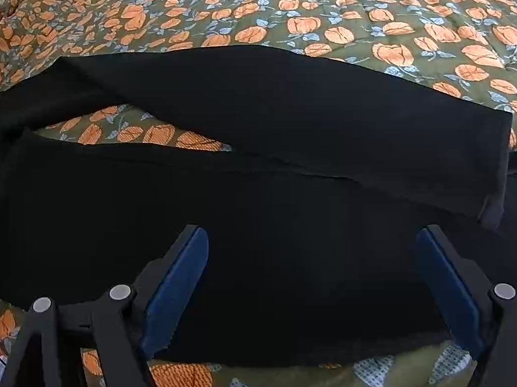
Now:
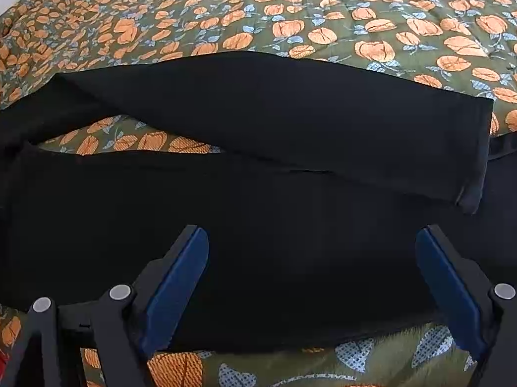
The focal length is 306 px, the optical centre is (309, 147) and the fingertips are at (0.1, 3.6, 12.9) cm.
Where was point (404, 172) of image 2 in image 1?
[425, 183]
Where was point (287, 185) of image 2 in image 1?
[302, 191]
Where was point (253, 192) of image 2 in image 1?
[266, 196]
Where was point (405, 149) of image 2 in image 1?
[425, 158]
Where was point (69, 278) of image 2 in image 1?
[68, 276]
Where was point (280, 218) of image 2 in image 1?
[295, 226]
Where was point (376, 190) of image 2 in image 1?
[397, 201]
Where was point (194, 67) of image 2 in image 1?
[204, 59]
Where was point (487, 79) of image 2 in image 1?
[504, 92]
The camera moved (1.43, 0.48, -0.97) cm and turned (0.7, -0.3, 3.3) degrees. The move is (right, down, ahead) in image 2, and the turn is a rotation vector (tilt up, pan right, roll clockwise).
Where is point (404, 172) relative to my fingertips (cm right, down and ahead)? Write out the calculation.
Same point in image 1: (425, 183)
Lens distortion: too large to triangulate
Depth by eye ~ 20.1 cm
Right of the camera ~ 6.5 cm
Down from the camera ~ 1.7 cm
Offset = (right, down, depth) - fingertips = (6.5, 1.7, 20.1) - (0.1, 3.6, 12.9) = (6.4, -1.9, 7.2) cm
Between the fingers? no
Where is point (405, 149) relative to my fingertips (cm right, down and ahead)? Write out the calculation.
Same point in image 1: (425, 158)
Lens distortion: too large to triangulate
Depth by eye ~ 21.9 cm
Right of the camera ~ 7.1 cm
Down from the camera ~ 0.1 cm
Offset = (right, down, depth) - fingertips = (7.1, 0.1, 21.9) - (0.1, 3.6, 12.9) = (7.0, -3.5, 9.0) cm
Between the fingers? no
